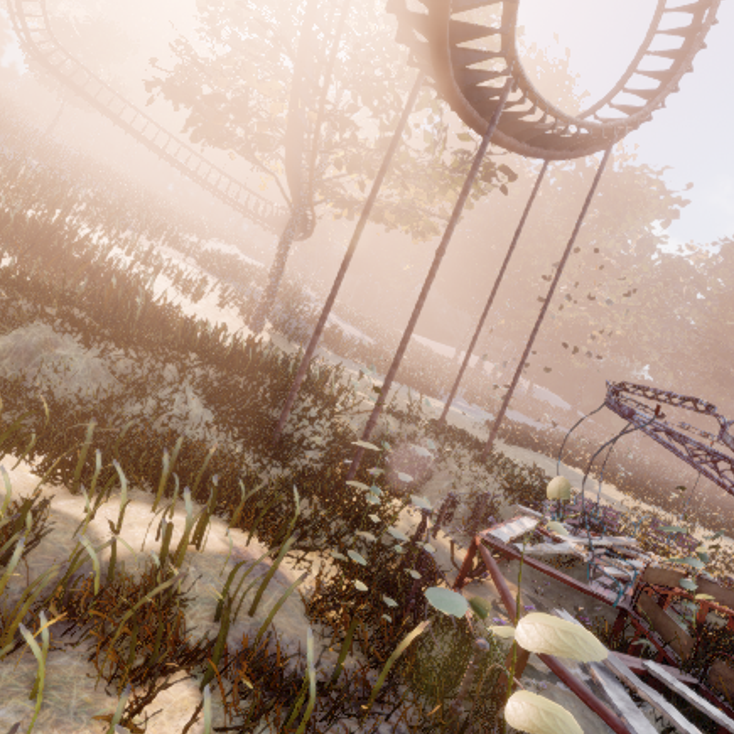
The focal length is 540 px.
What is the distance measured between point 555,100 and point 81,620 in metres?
73.4

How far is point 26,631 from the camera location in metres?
3.91

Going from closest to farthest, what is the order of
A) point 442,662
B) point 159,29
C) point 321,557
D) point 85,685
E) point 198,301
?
point 85,685, point 442,662, point 321,557, point 198,301, point 159,29

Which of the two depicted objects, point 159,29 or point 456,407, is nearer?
point 456,407

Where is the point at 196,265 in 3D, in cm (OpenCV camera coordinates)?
(-1004, -608, 3186)

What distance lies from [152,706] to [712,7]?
939 inches

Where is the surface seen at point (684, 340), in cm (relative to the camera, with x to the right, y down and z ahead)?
(4548, -404, 7618)

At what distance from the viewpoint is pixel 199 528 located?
7307 millimetres

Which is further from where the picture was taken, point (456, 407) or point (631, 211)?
point (631, 211)

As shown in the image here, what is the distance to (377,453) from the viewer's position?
630 inches

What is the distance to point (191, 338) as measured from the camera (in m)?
14.8

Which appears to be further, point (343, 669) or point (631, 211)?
point (631, 211)

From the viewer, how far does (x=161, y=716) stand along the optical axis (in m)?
4.64

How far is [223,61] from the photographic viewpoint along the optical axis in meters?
20.1

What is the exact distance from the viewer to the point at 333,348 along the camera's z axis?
3432 cm

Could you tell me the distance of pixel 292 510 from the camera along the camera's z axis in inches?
364

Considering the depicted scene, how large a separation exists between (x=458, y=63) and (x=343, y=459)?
30.7 feet

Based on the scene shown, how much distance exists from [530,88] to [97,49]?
48.3 meters

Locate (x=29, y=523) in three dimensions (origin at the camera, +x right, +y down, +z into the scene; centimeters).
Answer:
(-341, 157, 566)

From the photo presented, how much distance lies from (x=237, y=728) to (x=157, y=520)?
3.83 meters

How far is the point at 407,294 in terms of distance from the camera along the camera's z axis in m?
74.0

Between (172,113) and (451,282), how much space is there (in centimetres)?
4854

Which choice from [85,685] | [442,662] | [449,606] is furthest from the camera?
[442,662]
